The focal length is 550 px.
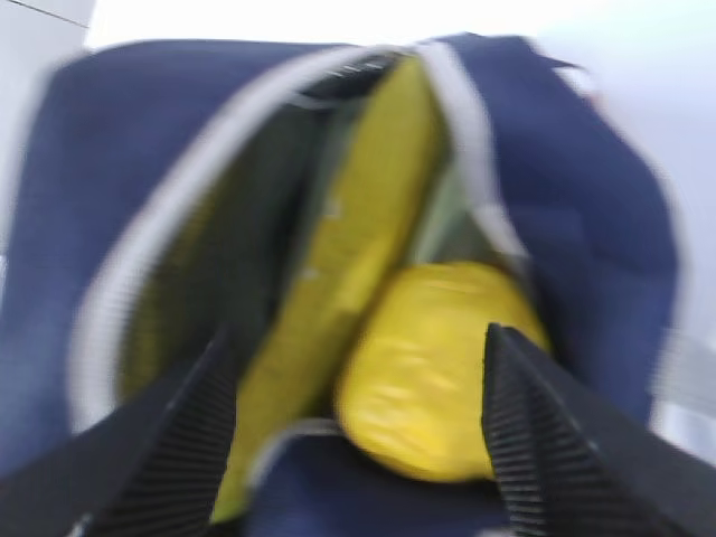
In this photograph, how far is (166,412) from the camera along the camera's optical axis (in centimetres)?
8.3

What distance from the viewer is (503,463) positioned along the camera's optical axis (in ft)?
0.35

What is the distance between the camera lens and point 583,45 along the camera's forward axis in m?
0.26

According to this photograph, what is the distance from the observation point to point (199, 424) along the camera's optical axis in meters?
0.10

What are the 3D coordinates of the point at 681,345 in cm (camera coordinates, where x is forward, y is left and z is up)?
(23.2, -13.4, -4.1)

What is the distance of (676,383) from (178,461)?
218 mm

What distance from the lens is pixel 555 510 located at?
0.268 feet

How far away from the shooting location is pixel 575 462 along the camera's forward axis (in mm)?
75

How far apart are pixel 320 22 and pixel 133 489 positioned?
1.191ft

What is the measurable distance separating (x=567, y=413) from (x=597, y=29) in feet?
0.76

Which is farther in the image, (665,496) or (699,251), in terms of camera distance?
(699,251)

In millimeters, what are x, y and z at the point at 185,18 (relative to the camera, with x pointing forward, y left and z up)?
(489, 155, 203)

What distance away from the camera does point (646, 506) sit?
0.06m

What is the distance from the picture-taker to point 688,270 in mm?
231

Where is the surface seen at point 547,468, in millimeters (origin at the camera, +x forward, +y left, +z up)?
(85, -29, -34)

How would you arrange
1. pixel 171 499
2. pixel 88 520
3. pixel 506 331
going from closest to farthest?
pixel 88 520
pixel 171 499
pixel 506 331

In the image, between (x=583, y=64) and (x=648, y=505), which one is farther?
(x=583, y=64)

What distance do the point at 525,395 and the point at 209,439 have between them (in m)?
0.06

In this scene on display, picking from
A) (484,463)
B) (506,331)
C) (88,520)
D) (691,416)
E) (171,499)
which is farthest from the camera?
(691,416)

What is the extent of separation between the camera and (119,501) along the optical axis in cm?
6.4

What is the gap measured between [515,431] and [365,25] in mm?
311
